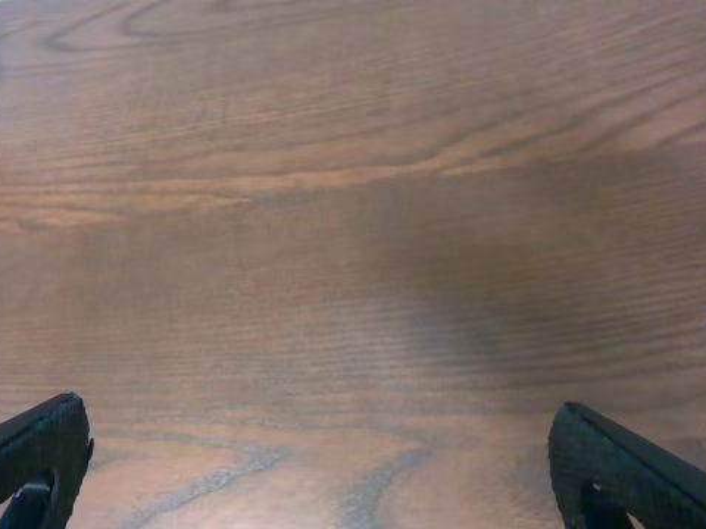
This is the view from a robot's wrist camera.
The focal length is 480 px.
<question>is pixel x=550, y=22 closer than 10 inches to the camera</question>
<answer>No</answer>
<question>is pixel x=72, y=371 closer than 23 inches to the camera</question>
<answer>Yes</answer>
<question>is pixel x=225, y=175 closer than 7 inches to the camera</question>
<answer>No</answer>
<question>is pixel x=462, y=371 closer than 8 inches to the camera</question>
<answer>No</answer>
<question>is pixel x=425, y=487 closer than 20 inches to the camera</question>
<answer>Yes</answer>
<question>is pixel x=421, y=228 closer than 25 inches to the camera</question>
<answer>Yes</answer>
